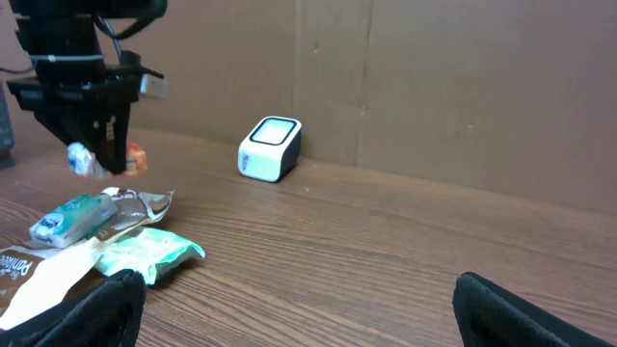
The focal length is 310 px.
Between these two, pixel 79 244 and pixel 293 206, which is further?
pixel 293 206

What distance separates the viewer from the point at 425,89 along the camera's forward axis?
0.543m

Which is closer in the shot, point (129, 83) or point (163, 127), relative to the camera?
point (129, 83)

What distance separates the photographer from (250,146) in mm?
569

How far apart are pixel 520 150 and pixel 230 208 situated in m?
0.484

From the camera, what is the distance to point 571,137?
48.3 cm

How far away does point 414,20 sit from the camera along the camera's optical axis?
51.1 centimetres

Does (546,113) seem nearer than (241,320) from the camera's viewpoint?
No

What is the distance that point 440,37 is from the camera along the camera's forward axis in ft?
1.658

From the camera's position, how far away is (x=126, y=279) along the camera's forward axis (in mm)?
89

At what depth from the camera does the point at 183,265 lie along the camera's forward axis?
36.7 centimetres

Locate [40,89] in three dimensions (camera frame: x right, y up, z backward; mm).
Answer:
(-241, 76, -282)

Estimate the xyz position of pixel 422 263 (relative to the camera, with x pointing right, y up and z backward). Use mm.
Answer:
(144, -112, -383)

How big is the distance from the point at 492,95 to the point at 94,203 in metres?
0.596

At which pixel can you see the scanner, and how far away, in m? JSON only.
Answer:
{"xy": [269, 147], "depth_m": 0.560}

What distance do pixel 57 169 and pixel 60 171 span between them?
1.0 centimetres

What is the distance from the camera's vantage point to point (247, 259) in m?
0.379

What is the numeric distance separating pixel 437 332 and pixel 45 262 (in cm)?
39.3
